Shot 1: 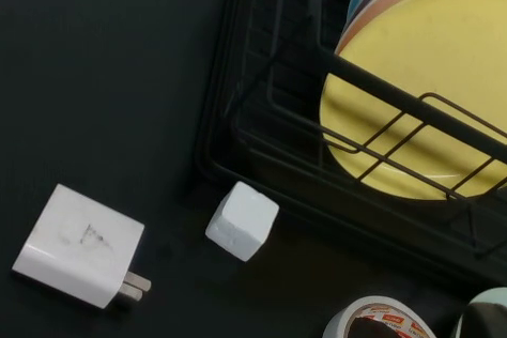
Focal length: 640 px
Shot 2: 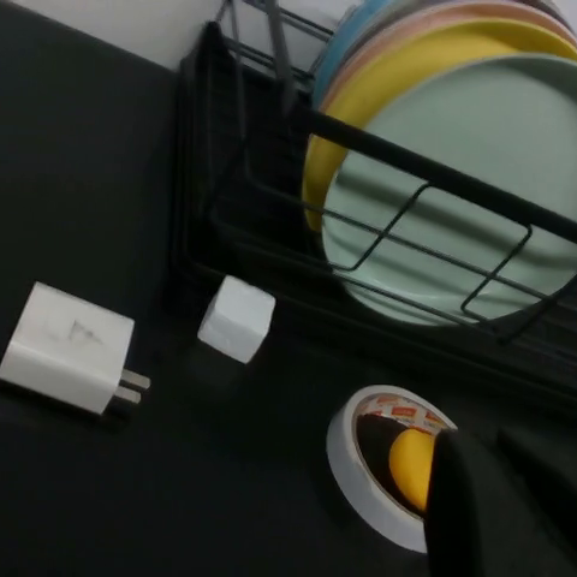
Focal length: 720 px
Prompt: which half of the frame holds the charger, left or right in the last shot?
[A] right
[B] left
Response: B

